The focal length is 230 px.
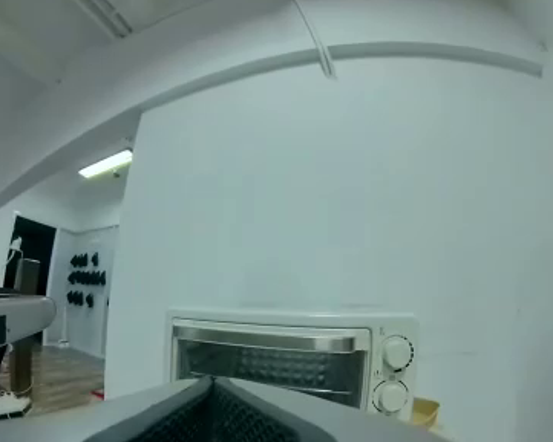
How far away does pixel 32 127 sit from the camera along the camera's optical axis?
1.732m

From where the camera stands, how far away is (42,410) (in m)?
0.763

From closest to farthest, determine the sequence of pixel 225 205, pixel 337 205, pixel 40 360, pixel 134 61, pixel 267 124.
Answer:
pixel 337 205 < pixel 225 205 < pixel 267 124 < pixel 134 61 < pixel 40 360

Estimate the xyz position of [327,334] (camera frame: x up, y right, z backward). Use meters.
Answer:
(-0.161, 0.080, -0.319)

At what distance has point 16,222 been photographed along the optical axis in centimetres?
237.0

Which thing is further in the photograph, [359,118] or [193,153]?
[193,153]

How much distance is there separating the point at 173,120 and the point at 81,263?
12.304ft

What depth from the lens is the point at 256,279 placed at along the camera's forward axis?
2.392 feet

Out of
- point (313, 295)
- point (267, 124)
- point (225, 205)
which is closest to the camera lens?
point (313, 295)

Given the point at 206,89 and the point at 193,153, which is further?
the point at 206,89

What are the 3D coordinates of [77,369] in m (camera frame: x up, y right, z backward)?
(-1.763, -2.373, -1.764)

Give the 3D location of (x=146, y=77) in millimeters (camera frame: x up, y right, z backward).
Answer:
(974, -770, -1272)

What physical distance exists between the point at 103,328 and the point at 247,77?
3712mm

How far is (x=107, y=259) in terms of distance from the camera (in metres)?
3.062

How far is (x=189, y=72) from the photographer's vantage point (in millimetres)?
1148

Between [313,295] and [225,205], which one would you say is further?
[225,205]

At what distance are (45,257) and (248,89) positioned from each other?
14.593ft

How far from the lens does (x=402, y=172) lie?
2.540 feet

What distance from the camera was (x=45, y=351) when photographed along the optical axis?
2.037 m

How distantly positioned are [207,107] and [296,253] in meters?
0.824

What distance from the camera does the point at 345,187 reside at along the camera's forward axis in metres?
0.790

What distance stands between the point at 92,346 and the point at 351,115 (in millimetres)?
4224

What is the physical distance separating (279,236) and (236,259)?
162 millimetres
